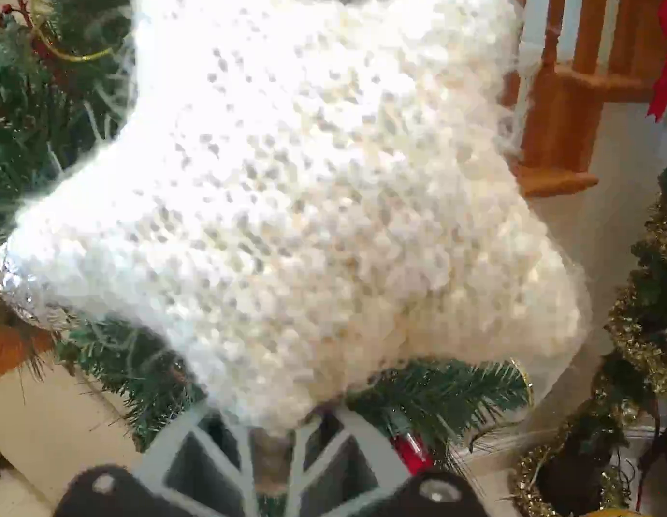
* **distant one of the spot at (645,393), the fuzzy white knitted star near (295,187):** the spot at (645,393)
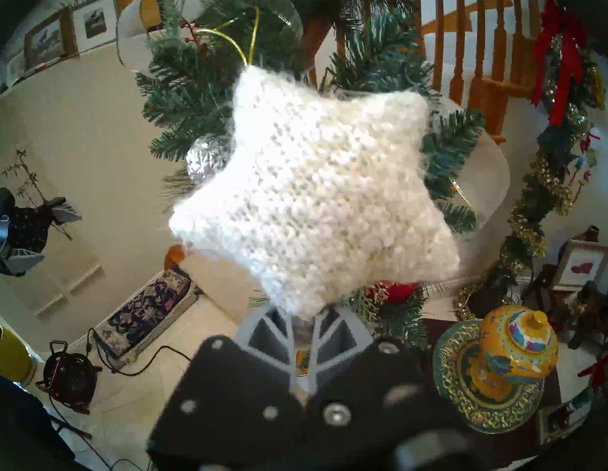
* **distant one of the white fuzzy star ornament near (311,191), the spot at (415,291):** the spot at (415,291)
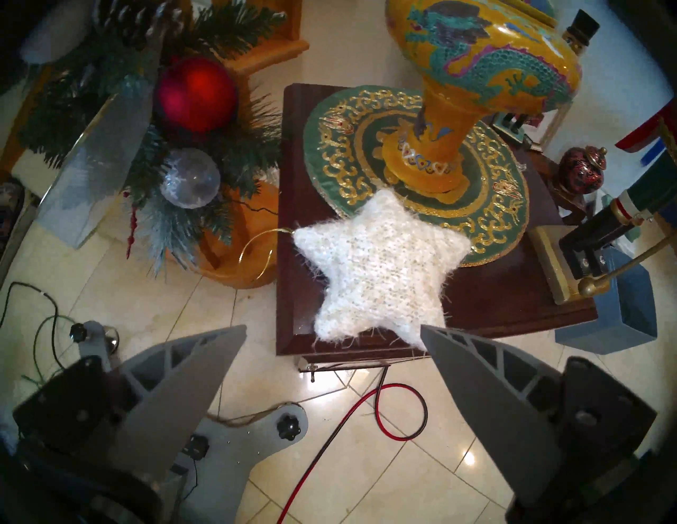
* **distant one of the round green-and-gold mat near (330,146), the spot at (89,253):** the spot at (89,253)
